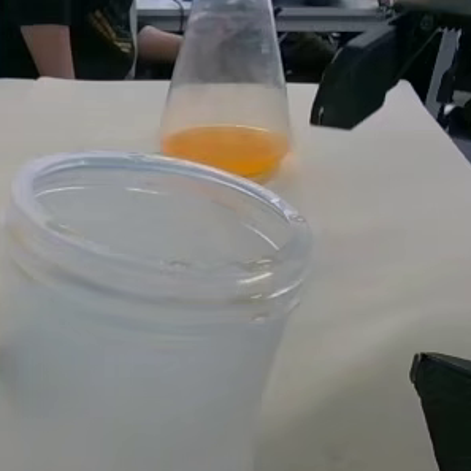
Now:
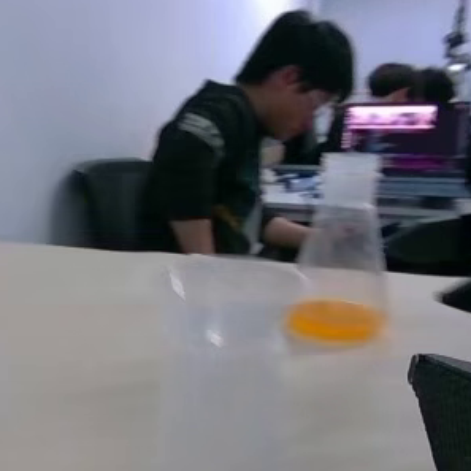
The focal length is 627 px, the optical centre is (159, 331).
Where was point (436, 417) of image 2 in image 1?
on the gripper
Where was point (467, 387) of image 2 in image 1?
on the gripper
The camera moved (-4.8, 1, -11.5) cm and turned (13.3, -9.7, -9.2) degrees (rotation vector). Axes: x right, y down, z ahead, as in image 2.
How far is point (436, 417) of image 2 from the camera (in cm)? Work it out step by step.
In image 1: it moves with the camera, so can't triangulate
Depth ≈ 9.7 cm
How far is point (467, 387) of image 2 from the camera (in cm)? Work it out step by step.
In image 1: it moves with the camera, so can't triangulate
Depth ≈ 8.7 cm
